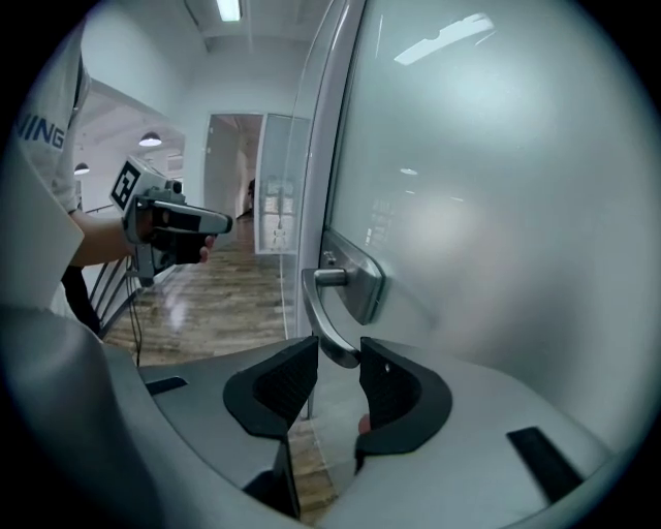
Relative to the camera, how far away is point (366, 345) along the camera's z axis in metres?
0.089

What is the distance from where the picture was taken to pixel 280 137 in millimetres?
1821
